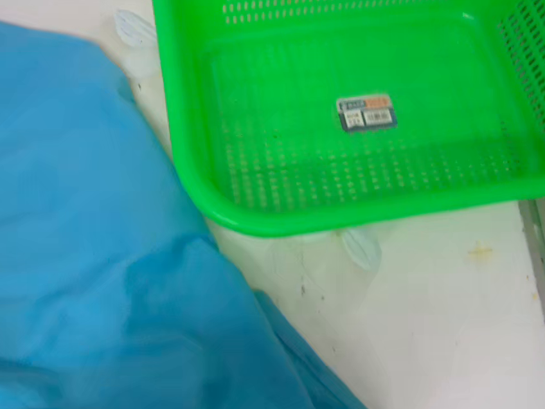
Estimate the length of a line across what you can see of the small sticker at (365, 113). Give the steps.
Actual size ~ 5.3 cm
Edge pixels: (339, 116), (392, 110)
Size in the image = sqrt((392 - 339)**2 + (116 - 110)**2) = 53 px
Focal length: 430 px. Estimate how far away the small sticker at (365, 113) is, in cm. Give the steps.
Distance from the camera = focal length * actual size / size in the image = 430 * 5.3 / 53 = 43.0 cm
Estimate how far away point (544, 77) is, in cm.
39.9
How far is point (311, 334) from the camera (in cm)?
35.5
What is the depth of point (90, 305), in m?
0.338
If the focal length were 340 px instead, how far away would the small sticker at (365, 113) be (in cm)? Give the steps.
Distance from the camera = focal length * actual size / size in the image = 340 * 5.3 / 53 = 34.0 cm
